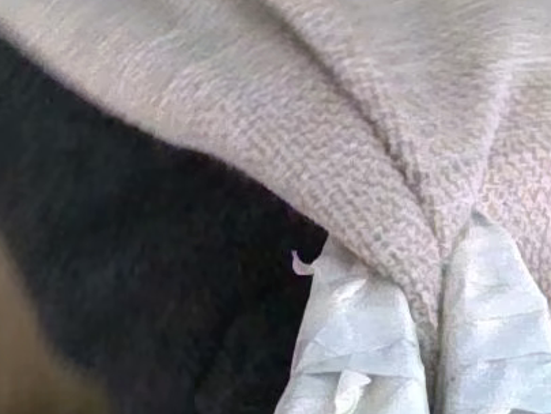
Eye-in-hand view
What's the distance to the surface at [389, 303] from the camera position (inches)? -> 4.2 inches
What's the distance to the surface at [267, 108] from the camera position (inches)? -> 4.8 inches
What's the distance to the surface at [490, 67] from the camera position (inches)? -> 4.9 inches
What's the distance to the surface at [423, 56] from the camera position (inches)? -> 4.9 inches
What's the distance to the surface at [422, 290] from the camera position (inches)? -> 4.2 inches
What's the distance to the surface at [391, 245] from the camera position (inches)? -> 4.3 inches
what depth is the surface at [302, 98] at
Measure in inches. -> 4.7 inches
